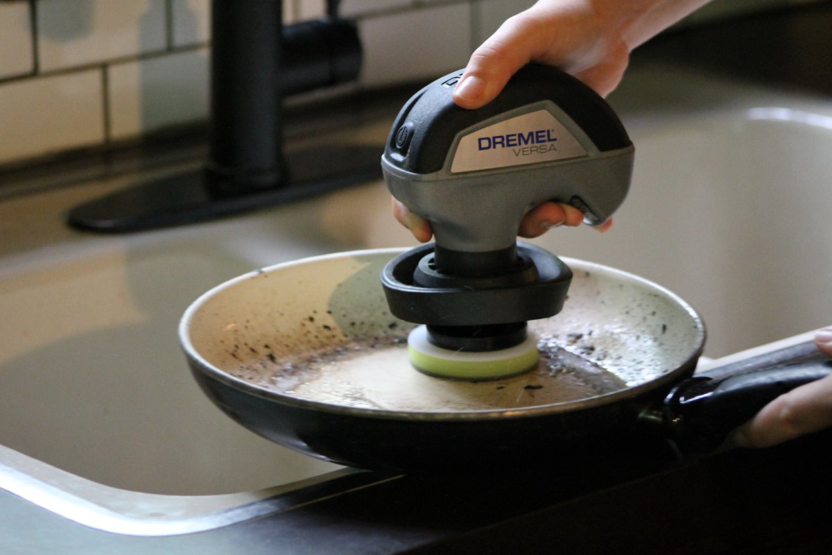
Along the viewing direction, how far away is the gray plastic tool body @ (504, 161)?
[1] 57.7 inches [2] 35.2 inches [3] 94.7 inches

2

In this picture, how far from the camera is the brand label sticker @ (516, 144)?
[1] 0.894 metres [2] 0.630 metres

1

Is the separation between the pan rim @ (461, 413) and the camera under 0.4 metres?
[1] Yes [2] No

2

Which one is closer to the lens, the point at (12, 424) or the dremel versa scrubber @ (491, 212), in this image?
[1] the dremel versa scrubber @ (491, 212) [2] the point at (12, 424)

1

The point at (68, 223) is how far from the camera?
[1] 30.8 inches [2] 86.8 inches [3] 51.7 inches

3

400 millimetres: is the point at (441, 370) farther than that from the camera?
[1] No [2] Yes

2

